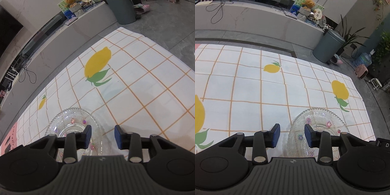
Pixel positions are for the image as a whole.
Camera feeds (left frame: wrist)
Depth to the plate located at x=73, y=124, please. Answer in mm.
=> 184 millimeters
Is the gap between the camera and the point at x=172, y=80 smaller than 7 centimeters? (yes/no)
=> No
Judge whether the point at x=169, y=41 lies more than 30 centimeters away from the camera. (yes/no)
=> Yes
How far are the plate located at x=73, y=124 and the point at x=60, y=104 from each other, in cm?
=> 8.5 centimeters
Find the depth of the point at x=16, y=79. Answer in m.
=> 1.175 meters
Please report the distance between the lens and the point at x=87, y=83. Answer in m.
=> 0.234 meters
